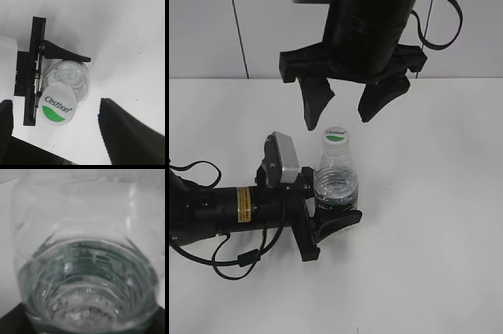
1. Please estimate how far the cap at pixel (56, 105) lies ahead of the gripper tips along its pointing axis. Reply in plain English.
To be level with the cap at pixel (56, 105), the gripper must still advance 1.3 centimetres.
